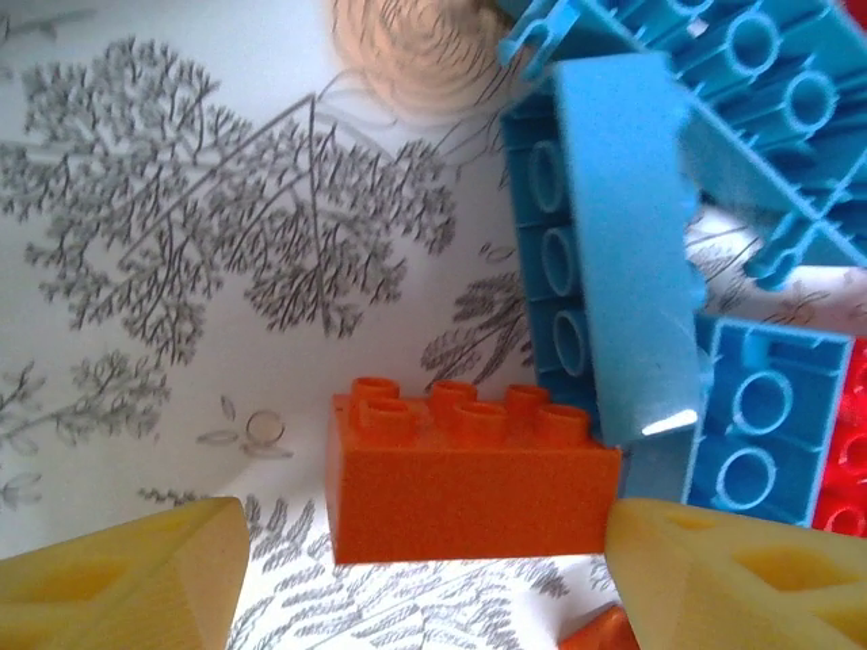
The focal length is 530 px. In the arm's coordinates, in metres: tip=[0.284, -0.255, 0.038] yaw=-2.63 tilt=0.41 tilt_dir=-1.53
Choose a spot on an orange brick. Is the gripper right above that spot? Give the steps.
Orange brick: at (468, 474)
Spot straight below the gripper: (448, 518)
Offset right in the image ≈ 0.002 m
Offset up in the image ≈ 0.010 m
Image right, in the arm's axes = (cos(yaw), sin(yaw)) = (cos(-2.63), sin(-2.63)) = (-0.872, -0.490)
Image up, in the arm's axes = (-sin(yaw), cos(yaw)) = (0.490, -0.872)
Move = offset right · image right + offset up · image up = 0.002 · (-0.872, -0.490) + 0.010 · (0.490, -0.872) = (0.003, -0.010) m
Goal = tip + move = (0.284, -0.255) + (0.003, -0.010) = (0.287, -0.265) m
Length of the move = √(0.003² + (-0.010)²) = 0.010 m
Lined up (within 0.02 m)? 0.010 < 0.02, so yes
